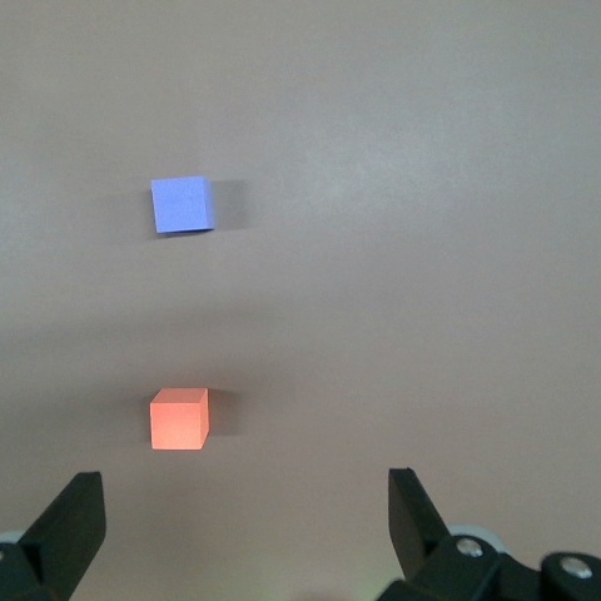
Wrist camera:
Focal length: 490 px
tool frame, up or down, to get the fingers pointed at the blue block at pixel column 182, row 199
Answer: up
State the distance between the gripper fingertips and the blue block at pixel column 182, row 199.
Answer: approximately 44 centimetres
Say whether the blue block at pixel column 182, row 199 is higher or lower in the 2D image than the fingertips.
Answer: higher
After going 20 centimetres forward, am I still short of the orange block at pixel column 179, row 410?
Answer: yes
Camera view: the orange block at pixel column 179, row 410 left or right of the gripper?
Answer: left
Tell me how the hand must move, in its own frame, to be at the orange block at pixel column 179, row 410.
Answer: left: 11 centimetres, down: 12 centimetres, forward: 42 centimetres
